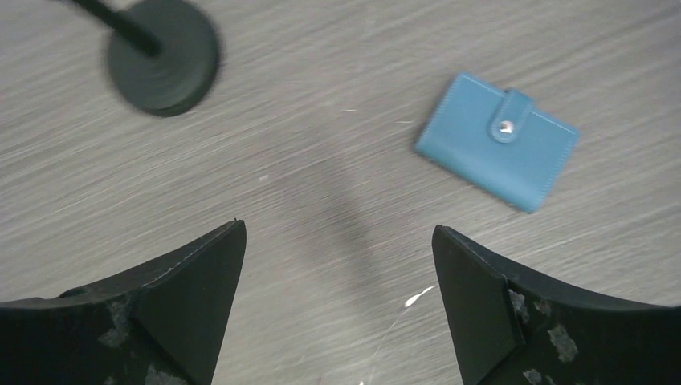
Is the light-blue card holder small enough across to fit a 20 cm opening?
Yes.

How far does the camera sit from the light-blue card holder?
27.0 cm.

